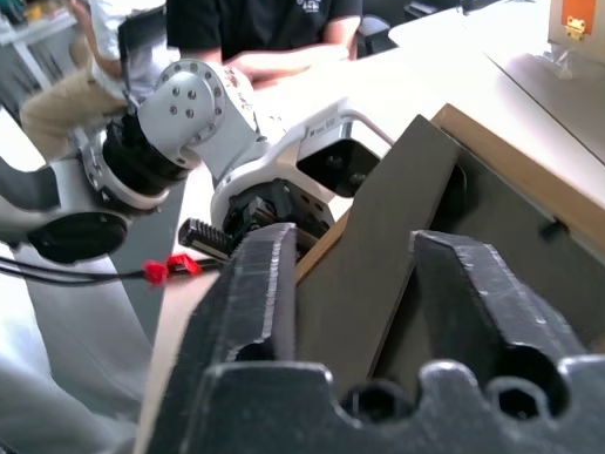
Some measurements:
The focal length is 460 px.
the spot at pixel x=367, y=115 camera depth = 240 mm.
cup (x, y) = No cup in this image.
